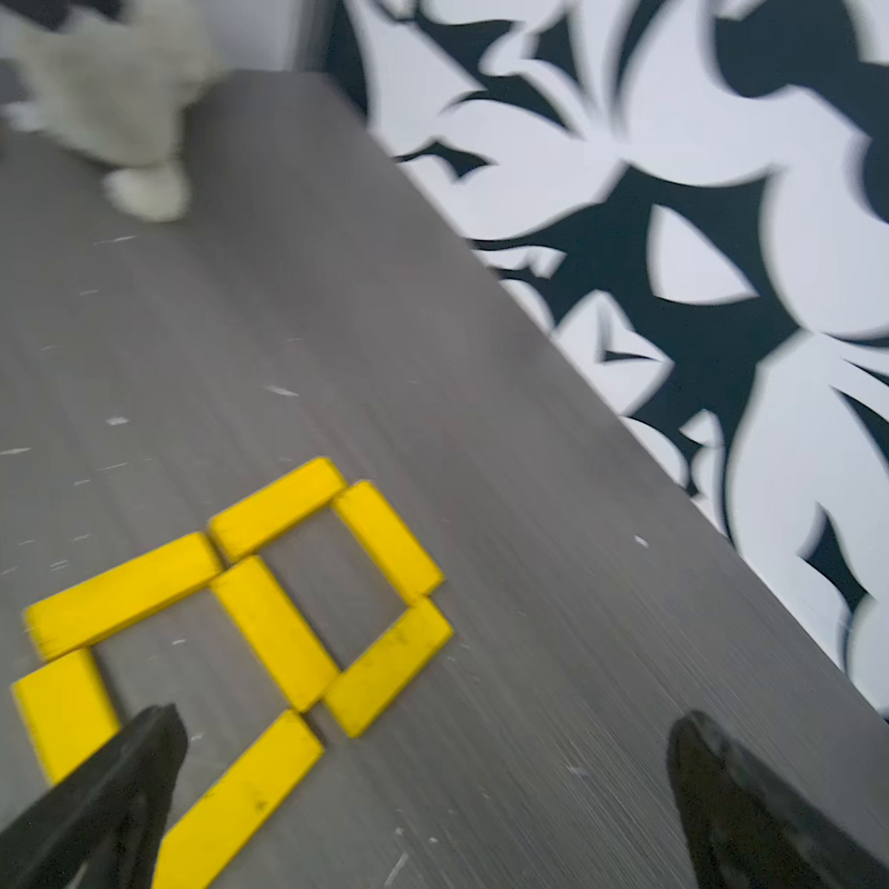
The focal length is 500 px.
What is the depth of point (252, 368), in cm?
39.5
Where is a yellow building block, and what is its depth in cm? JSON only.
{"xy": [275, 627], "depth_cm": 29.5}
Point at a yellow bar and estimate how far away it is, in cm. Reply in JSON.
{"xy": [260, 779], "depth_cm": 25.7}
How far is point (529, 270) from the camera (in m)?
0.61
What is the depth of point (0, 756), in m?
0.24
